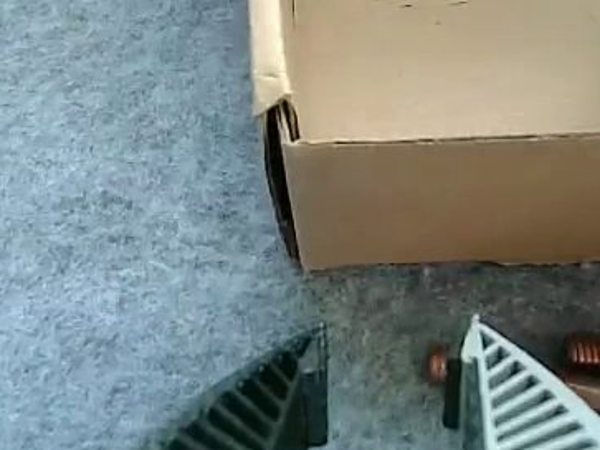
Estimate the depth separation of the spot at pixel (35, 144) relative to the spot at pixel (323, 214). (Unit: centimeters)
5.6 centimeters.
